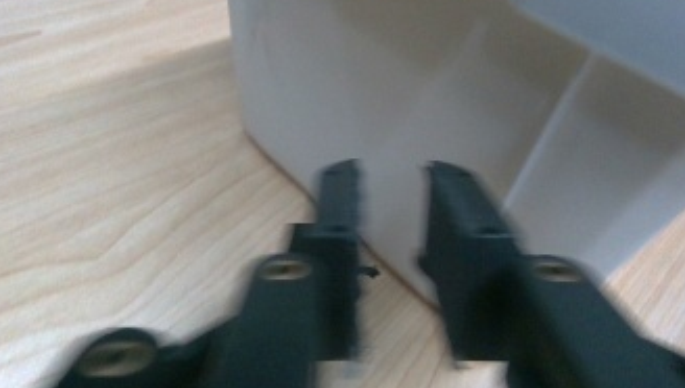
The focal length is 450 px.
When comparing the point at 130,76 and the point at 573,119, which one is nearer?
the point at 573,119

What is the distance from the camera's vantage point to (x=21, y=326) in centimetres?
14.9

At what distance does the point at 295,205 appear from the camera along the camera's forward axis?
7.68 inches

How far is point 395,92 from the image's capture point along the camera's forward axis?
11.2 cm

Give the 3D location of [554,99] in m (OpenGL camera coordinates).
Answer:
(0.044, 0.020, -0.093)

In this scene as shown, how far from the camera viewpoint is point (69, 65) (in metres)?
0.240

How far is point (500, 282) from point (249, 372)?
45mm

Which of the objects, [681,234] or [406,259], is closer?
[406,259]

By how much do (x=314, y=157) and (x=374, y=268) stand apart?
0.163 feet

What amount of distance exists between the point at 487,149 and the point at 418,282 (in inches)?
3.28

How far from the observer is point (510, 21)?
0.093 m

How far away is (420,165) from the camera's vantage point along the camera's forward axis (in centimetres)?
12.2

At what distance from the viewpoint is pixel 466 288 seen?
0.078 m

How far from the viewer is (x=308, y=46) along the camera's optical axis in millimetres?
148

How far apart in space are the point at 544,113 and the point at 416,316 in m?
0.096

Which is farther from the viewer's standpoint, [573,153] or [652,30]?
[573,153]

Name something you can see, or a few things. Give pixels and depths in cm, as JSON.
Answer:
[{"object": "white side wall", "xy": [431, 71], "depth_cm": 9.7}]

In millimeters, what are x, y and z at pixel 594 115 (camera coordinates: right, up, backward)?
(50, 16, -89)
